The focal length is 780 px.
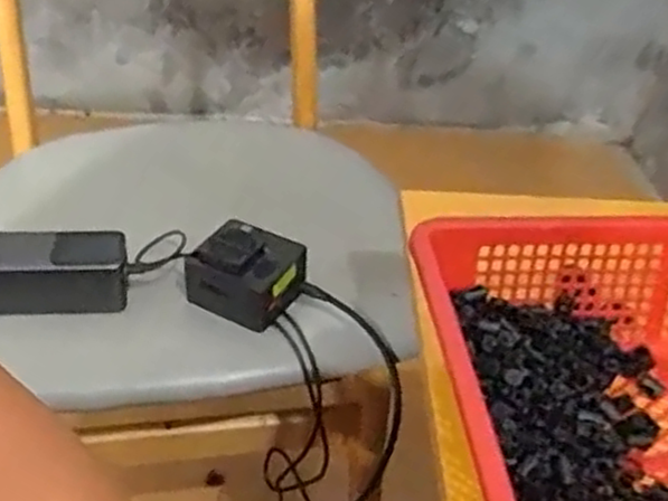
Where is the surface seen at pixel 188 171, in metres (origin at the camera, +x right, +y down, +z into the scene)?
(-0.145, -0.079, 0.772)

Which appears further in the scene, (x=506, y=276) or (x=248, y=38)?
(x=248, y=38)

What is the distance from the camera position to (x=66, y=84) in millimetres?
1619

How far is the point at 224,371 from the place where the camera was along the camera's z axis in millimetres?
599

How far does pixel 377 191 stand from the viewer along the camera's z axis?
2.594ft

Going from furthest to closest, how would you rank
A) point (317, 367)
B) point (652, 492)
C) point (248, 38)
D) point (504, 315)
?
point (248, 38) > point (317, 367) > point (504, 315) > point (652, 492)

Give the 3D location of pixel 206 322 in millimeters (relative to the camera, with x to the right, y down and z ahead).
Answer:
(-105, 59, 634)

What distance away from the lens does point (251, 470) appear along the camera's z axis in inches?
28.32

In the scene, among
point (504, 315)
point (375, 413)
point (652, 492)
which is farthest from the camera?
point (375, 413)

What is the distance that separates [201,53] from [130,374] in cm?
110.9

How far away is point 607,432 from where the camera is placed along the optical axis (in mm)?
417

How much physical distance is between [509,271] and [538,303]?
26 millimetres

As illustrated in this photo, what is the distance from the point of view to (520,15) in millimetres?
1557

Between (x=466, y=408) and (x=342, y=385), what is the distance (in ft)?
1.24

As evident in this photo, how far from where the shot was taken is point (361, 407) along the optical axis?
708mm

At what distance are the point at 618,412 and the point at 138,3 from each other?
4.217 ft

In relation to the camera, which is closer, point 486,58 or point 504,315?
point 504,315

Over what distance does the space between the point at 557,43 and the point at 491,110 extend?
18.0cm

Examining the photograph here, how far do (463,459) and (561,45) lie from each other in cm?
135.4

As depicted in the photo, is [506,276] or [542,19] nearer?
[506,276]

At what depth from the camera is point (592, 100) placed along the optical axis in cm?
164.4

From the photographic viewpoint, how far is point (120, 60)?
1518 mm

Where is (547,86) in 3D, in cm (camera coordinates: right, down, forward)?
(42.8, -33.0, 164.9)
